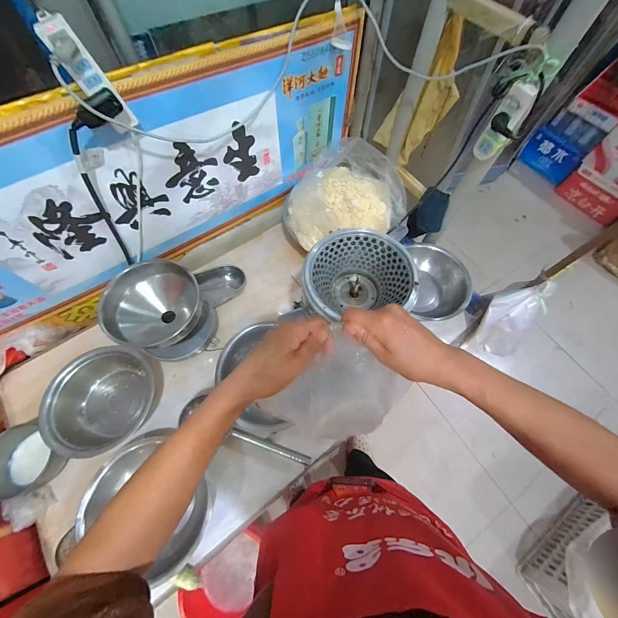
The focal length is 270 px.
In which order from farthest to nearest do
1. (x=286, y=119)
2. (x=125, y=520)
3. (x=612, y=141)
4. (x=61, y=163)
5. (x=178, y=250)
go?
1. (x=612, y=141)
2. (x=178, y=250)
3. (x=286, y=119)
4. (x=61, y=163)
5. (x=125, y=520)

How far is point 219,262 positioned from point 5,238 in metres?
0.579

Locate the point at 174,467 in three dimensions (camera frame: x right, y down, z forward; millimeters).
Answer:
(-128, 151, 260)

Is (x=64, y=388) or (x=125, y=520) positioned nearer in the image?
(x=125, y=520)

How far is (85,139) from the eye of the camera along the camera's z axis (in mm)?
615

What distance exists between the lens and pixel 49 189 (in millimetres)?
639

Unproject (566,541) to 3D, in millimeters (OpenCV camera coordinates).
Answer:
(1035, 936, 1097)

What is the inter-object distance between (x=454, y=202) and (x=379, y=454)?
3.538ft

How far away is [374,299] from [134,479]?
1.731 ft

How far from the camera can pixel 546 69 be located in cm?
56.2

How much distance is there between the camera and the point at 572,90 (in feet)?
5.493

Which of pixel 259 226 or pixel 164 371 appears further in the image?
pixel 259 226

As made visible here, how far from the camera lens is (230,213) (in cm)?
101.4

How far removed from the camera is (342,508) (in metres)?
0.403

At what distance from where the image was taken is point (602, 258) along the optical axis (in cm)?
168.1

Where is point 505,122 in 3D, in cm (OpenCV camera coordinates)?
(45.4, -43.1, 63.0)

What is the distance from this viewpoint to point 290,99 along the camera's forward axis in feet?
2.694

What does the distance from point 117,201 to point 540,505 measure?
196.2 centimetres

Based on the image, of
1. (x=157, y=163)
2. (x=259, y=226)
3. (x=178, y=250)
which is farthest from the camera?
(x=259, y=226)

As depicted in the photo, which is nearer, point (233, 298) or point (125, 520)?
point (125, 520)

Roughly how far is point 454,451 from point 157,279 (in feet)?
4.739

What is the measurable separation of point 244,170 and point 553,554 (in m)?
1.885

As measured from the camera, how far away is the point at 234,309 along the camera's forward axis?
3.315ft
